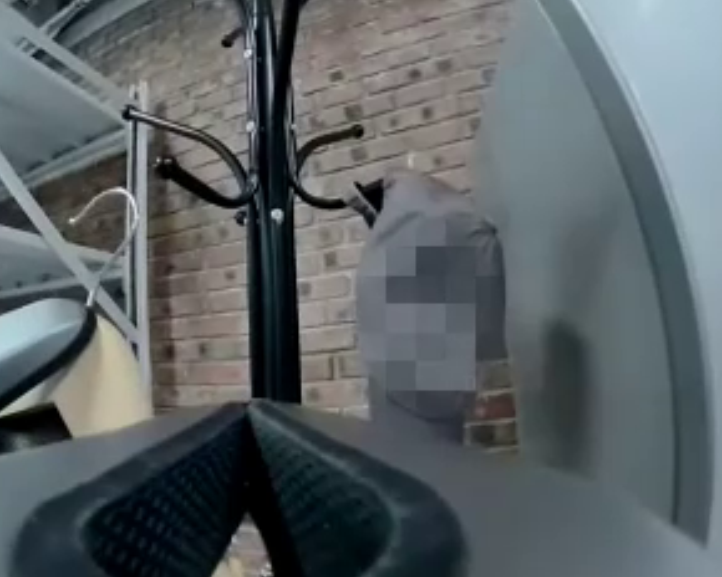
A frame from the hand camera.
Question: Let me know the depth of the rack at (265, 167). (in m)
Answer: From the viewpoint of this photo, the rack at (265, 167) is 0.359 m away.

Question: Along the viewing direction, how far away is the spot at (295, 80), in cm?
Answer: The z-distance from the camera to the spot at (295, 80) is 92.7 cm.

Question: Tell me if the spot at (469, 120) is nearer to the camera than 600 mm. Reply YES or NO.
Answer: NO

